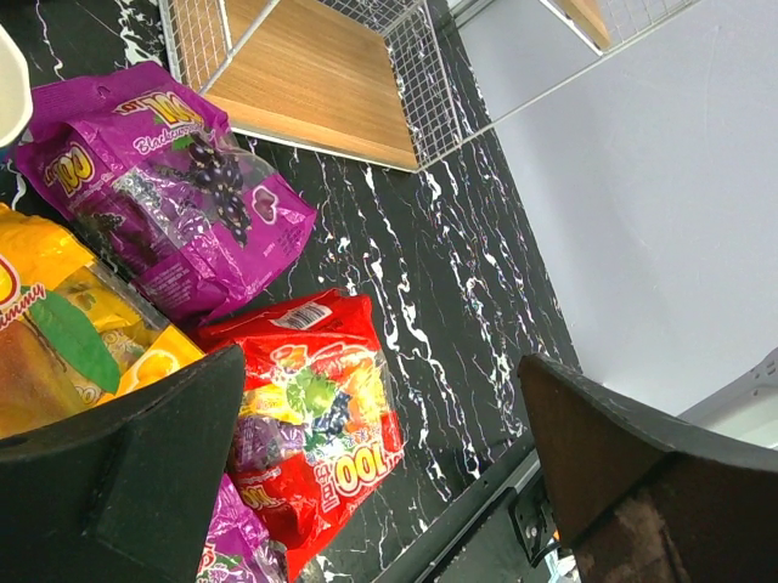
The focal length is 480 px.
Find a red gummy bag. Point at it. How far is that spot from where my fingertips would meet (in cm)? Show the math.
Where the fingertips would meet: at (384, 357), depth ~ 14.9 cm
Red gummy bag: at (317, 442), depth ~ 32.4 cm
Forward = object depth - fingertip depth = 32.4 - 14.9 = 17.5 cm
Right of the fingertips ~ -4.8 cm
Down from the fingertips ~ 8.1 cm
Straight-line distance = sqrt(forward**2 + right**2 + down**2) = sqrt(17.5**2 + (-4.8)**2 + 8.1**2) = 19.9 cm
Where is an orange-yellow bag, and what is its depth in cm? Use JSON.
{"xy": [85, 340], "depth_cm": 22.5}
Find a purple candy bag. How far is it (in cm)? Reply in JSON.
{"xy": [238, 553], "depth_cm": 27.2}
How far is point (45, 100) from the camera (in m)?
0.26
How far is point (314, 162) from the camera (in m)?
0.47
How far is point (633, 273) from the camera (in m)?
0.78
